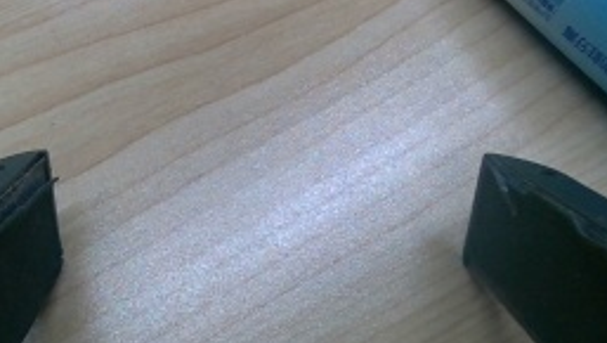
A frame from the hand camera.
For this image, determine the depth of point x=449, y=72. Reply in plain English. Looks like 133mm.
For this image, determine the depth of point x=112, y=244. Reply in plain English. Looks like 101mm.
For this image, determine the depth of point x=27, y=121. Reply in plain English. Looks like 109mm.
